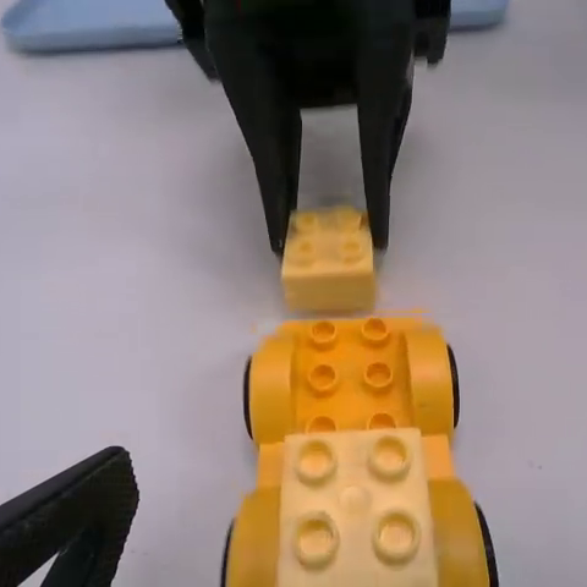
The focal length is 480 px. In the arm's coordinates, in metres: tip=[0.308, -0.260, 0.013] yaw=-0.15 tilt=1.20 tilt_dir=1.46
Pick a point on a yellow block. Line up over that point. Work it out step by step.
Yellow block: at (368, 373)
Where the gripper would land: (370, 492)
Offset right in the picture ~ -0.001 m
Offset up in the picture ~ 0.040 m
Picture right, in the arm's axes = (cos(yaw), sin(yaw)) = (cos(-0.15), sin(-0.15)) = (0.989, -0.149)
Picture up, in the arm's axes = (-sin(yaw), cos(yaw)) = (0.149, 0.989)
Move = offset right * picture right + offset up * picture up = -0.001 * (0.989, -0.149) + 0.040 * (0.149, 0.989) = (0.005, 0.040) m
Target = tip + move = (0.308, -0.260) + (0.005, 0.040) = (0.313, -0.220) m
Distance to move = sqrt(0.005**2 + 0.040**2) = 0.040 m
Lined up before the move (within 0.02 m)? 0.040 >= 0.02, so no
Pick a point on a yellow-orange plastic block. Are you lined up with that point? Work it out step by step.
Yellow-orange plastic block: at (327, 274)
Where the gripper would land: (370, 492)
Offset right in the picture ~ -0.015 m
Offset up in the picture ~ 0.081 m
Picture right, in the arm's axes = (cos(yaw), sin(yaw)) = (cos(-0.15), sin(-0.15)) = (0.989, -0.149)
Picture up, in the arm's axes = (-sin(yaw), cos(yaw)) = (0.149, 0.989)
Move = offset right * picture right + offset up * picture up = -0.015 * (0.989, -0.149) + 0.081 * (0.149, 0.989) = (-0.003, 0.082) m
Target = tip + move = (0.308, -0.260) + (-0.003, 0.082) = (0.305, -0.178) m
Distance to move = sqrt((-0.003)**2 + 0.082**2) = 0.082 m
Lined up (within 0.02 m)? 0.082 >= 0.02, so no
